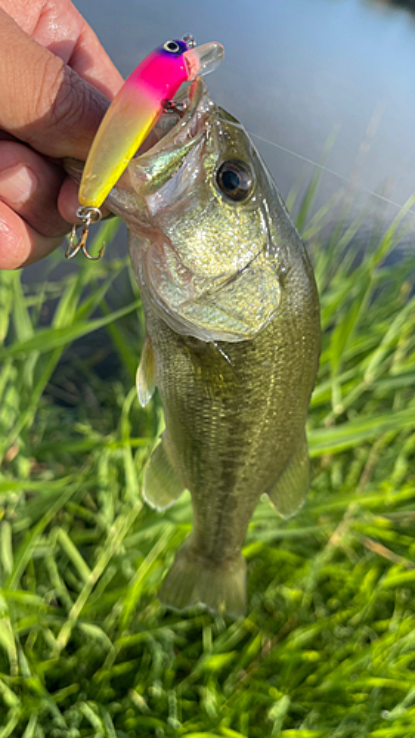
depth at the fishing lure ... 172 mm
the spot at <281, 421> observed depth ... 242 mm
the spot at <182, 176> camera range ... 198 mm
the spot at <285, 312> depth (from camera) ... 223 mm
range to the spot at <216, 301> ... 215 mm
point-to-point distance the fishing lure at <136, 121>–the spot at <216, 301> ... 66 mm
